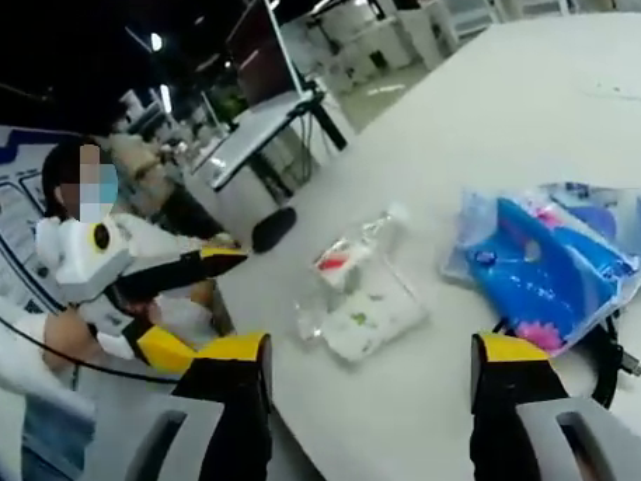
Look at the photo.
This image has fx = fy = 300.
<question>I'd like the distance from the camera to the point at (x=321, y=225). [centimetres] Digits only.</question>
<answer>46.1</answer>
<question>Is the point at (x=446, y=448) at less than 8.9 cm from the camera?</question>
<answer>No</answer>
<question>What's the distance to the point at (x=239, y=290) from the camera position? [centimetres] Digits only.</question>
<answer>47.6</answer>
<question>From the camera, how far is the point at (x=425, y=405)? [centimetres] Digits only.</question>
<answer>19.2</answer>
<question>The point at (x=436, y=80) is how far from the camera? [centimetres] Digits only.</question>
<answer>61.4</answer>
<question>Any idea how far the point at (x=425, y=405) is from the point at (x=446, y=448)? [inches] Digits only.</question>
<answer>1.6</answer>
